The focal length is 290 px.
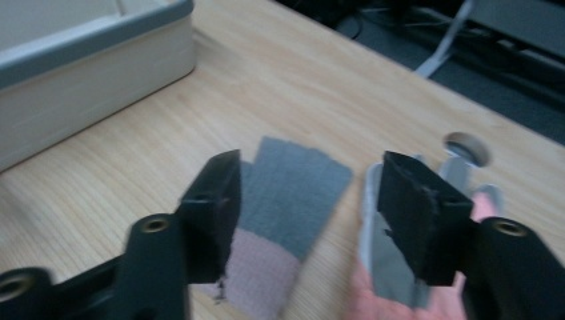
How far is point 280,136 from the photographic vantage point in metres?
0.30

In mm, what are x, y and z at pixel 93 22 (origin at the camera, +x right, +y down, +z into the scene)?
(-254, -186, 388)

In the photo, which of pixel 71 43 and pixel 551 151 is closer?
pixel 71 43

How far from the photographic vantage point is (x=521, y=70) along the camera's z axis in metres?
1.55

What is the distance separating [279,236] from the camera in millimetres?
224

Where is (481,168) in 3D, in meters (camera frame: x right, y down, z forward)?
(0.209, 0.009, 0.301)

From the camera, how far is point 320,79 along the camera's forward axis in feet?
1.20

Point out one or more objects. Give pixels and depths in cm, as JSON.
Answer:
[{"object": "grey bin", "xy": [85, 54], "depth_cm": 23.5}, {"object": "grey palm", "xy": [392, 266], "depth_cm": 19.4}, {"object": "pink cuff", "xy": [260, 272], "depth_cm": 20.4}]

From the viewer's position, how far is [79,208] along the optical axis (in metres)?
0.24

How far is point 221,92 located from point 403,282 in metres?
0.26

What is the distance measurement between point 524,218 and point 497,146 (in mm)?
90

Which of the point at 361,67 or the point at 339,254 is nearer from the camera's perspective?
the point at 339,254

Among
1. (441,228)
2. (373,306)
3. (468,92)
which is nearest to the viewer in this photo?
(441,228)

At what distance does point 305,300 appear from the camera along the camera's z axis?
21.0cm

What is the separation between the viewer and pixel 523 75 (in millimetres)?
1525

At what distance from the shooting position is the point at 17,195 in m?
0.24

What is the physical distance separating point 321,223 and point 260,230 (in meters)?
0.05
